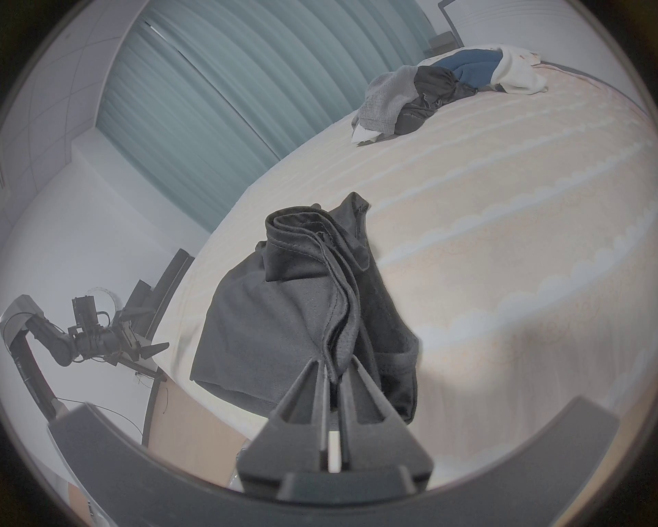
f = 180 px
point (457, 133) depth (mm): 189
farther from camera (point (193, 144) vs point (346, 235)): point (193, 144)
point (299, 272) camera range (mm): 157
depth of point (440, 145) (mm): 196
point (256, 232) z distance from camera (mm): 416
point (271, 283) distance from viewpoint (mm): 180
Euclidean distance point (271, 283) to point (440, 145) (mm): 286
